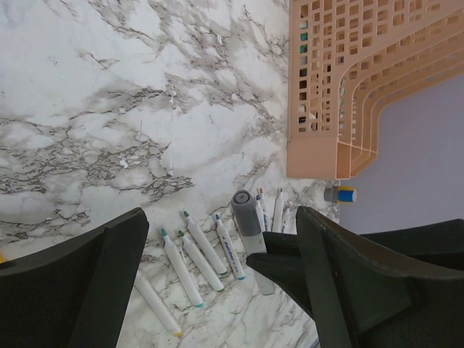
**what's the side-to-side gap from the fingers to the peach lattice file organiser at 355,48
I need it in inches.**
I'd say 7.9 inches to the right.

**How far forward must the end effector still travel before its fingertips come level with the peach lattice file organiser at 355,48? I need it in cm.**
The peach lattice file organiser at 355,48 is 35.9 centimetres ahead.

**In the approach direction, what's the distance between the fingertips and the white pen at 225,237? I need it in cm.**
9.2 centimetres from the fingertips.

